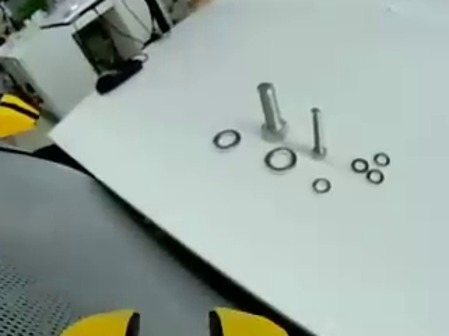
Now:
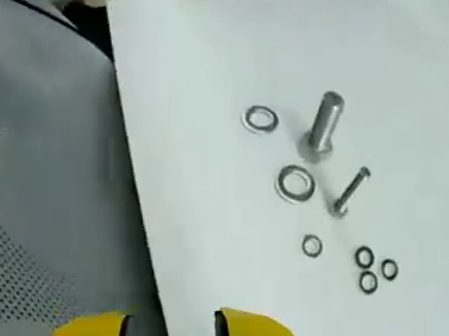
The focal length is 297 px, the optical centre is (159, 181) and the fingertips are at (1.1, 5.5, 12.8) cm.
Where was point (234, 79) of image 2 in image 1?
[188, 127]
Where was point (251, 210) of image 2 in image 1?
[264, 196]
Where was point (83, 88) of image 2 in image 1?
[82, 199]
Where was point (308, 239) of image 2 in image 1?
[316, 184]
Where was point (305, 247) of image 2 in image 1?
[317, 189]
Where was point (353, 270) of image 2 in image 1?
[358, 177]
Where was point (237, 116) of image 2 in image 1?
[208, 149]
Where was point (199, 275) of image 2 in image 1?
[257, 258]
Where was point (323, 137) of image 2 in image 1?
[276, 119]
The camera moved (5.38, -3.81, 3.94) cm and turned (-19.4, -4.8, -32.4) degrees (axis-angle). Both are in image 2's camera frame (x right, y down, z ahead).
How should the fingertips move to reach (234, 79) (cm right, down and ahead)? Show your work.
In image 1: (188, 127)
Lens distortion: too large to triangulate
Estimated depth ≈ 31.4 cm
Right of the camera ≈ 8.5 cm
Down from the camera ≈ -11.5 cm
From the fingertips = (right, down, depth) − fingertips = (8.5, -11.5, 31.4) − (1.1, 5.5, 12.8) = (7.4, -17.0, 18.6) cm
Between the fingers? no
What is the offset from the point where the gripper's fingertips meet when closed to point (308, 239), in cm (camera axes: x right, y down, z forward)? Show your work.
In image 1: (316, 184)
Lens distortion: too large to triangulate
Estimated depth ≈ 20.9 cm
Right of the camera ≈ 11.7 cm
Down from the camera ≈ 4.6 cm
From the fingertips = (right, down, depth) − fingertips = (11.7, 4.6, 20.9) − (1.1, 5.5, 12.8) = (10.6, -0.9, 8.1) cm
Between the fingers? no
